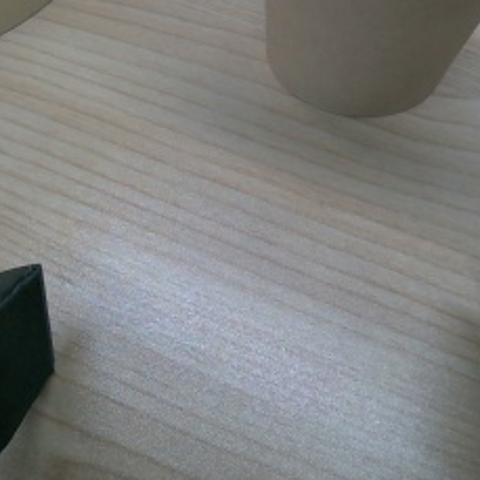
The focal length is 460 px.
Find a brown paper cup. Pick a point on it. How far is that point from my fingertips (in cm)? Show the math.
Where the fingertips would meet: pixel (265, 277), depth ~ 11.2 cm
Brown paper cup: pixel (361, 53), depth ~ 10.7 cm
Ahead = object depth - fingertip depth = 10.7 - 11.2 = -0.5 cm
Right of the fingertips ~ 2.2 cm
Down from the fingertips ~ -5.3 cm
Total distance = sqrt(ahead**2 + right**2 + down**2) = sqrt((-0.5)**2 + 2.2**2 + (-5.3)**2) = 5.8 cm
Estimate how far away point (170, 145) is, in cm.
12.4
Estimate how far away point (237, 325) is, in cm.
10.2
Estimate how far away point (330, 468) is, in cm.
9.0
